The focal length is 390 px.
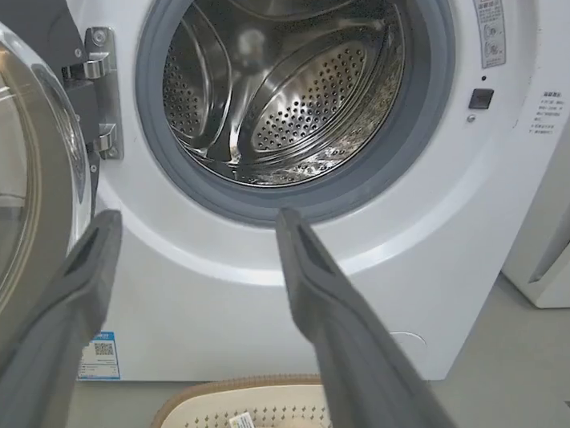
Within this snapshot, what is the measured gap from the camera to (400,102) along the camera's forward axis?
48.3 cm

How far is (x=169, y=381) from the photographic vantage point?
60.5 centimetres

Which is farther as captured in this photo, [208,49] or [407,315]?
[208,49]

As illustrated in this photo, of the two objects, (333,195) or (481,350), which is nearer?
(333,195)

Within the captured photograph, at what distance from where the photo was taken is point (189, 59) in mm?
716

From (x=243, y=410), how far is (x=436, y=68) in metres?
0.46

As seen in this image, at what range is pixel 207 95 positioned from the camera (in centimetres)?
76.3

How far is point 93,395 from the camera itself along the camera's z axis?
593 mm

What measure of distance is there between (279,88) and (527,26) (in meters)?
0.45

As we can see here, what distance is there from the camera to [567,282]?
2.904 ft

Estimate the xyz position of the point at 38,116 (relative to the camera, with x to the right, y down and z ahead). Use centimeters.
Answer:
(-14.8, -5.9, 21.1)

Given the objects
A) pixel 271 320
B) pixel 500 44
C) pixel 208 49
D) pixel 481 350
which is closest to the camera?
pixel 500 44

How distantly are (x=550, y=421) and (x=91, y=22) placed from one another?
0.87 metres

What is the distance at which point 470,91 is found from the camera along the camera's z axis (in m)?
0.46

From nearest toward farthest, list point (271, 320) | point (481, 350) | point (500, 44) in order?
1. point (500, 44)
2. point (271, 320)
3. point (481, 350)

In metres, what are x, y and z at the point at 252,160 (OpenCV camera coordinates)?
(-0.073, -0.117, 0.859)

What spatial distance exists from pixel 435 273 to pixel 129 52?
1.544 feet

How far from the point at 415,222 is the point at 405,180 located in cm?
6.4

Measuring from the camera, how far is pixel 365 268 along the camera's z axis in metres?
0.54

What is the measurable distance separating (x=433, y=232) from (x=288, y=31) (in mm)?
450

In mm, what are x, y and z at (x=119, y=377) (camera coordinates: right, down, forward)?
(-259, 258, 585)

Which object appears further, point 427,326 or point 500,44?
point 427,326

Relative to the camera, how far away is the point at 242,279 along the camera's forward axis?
0.52 metres
